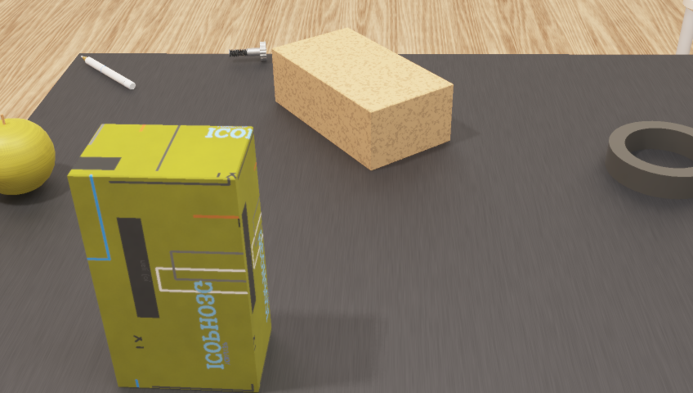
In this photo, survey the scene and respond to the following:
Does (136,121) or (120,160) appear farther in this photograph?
(136,121)

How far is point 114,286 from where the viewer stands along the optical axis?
51.4 centimetres

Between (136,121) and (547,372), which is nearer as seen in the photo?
(547,372)

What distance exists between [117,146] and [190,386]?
0.174 meters

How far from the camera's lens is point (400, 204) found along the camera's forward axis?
0.747 meters

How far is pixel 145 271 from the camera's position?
505 mm

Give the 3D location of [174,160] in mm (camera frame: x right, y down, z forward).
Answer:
(-101, -21, 481)

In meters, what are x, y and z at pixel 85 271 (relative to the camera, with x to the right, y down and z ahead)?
(-0.215, 0.062, 0.673)

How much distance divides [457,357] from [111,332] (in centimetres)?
23.9

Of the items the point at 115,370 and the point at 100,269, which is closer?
the point at 100,269

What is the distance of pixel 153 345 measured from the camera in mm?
540

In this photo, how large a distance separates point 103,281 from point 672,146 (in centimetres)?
57.2

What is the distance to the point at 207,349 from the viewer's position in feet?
1.767

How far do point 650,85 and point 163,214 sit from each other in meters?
0.663

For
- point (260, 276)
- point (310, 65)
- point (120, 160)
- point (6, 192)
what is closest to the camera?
point (120, 160)

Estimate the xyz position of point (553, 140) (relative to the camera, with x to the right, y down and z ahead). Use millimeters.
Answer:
(213, -57, 839)

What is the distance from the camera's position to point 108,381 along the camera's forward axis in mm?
569

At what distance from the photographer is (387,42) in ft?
8.937

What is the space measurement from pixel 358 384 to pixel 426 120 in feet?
1.071

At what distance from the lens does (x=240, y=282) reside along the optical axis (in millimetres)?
505

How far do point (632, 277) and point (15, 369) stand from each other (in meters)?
0.473

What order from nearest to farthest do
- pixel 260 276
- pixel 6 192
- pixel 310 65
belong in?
1. pixel 260 276
2. pixel 6 192
3. pixel 310 65

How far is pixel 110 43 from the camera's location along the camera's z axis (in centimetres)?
275.4
